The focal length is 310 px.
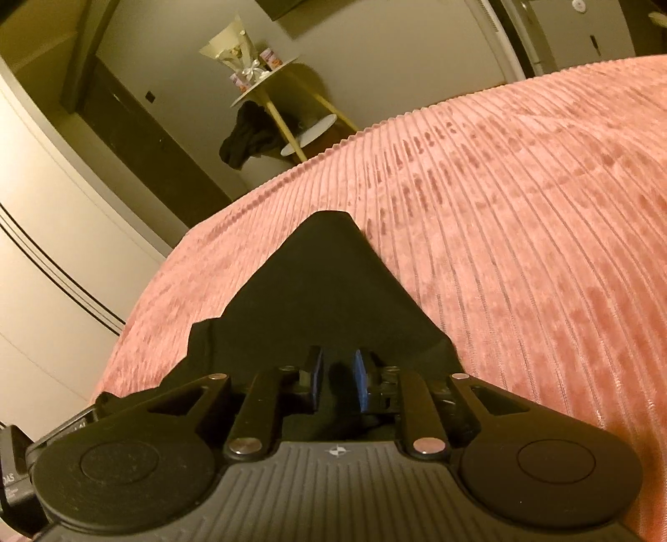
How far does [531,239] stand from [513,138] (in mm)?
121

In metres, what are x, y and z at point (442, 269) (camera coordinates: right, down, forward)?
(0.065, -0.009, 0.192)

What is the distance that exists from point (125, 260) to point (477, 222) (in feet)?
5.134

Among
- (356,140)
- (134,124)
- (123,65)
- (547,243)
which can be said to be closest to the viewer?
(547,243)

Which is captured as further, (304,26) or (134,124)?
(134,124)

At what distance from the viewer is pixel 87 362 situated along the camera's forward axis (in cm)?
101.7

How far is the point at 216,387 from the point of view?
0.079 metres

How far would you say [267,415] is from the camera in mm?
68

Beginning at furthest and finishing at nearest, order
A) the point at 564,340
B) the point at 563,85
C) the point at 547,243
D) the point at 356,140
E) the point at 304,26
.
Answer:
the point at 304,26
the point at 356,140
the point at 563,85
the point at 547,243
the point at 564,340

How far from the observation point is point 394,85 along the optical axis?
1489mm

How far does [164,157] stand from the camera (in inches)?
87.99

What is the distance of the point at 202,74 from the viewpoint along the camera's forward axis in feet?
5.356

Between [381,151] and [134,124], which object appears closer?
[381,151]

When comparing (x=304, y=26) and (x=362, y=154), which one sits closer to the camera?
(x=362, y=154)

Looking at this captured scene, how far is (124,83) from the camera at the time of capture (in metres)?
1.727

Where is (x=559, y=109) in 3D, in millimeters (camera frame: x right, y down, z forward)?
(201, -159, 197)

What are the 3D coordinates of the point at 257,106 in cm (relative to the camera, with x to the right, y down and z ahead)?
(-52.0, -110.7, 166.9)

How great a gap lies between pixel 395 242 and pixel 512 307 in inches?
4.37

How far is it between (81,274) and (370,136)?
139.7cm

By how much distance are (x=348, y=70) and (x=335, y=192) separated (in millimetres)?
1584

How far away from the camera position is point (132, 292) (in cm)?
126.7

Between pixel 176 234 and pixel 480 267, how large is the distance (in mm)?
2970

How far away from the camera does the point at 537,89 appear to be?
0.231 meters
